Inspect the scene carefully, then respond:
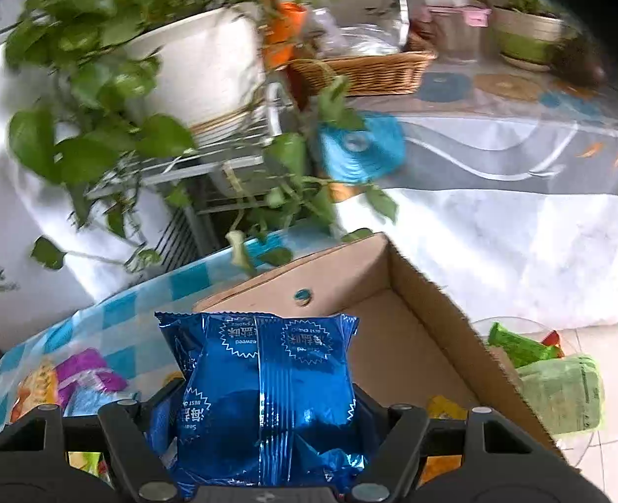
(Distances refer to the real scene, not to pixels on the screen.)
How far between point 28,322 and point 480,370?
72.7 cm

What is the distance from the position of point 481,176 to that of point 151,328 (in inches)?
18.09

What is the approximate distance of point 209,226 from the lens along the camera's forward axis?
747 mm

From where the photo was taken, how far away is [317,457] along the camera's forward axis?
0.098m

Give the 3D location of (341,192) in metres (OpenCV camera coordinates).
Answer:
(0.040, -0.073, 0.451)

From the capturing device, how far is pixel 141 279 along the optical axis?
58.6 centimetres

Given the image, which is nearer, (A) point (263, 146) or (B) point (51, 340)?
(A) point (263, 146)

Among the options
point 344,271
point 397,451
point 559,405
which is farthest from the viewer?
point 559,405

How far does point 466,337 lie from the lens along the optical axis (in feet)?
0.877

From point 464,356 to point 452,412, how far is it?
4.7cm

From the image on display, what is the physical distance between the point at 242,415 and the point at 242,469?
0.056ft

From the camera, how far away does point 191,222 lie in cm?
68.3

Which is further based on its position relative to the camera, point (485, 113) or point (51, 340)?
point (51, 340)

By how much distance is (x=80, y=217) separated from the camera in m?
0.380

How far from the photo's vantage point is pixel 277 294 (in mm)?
328

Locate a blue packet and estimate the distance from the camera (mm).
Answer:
[267,397], 108 mm

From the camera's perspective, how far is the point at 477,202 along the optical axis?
456 millimetres

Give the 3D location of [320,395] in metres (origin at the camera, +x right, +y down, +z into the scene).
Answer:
(0.004, 0.045, 0.111)
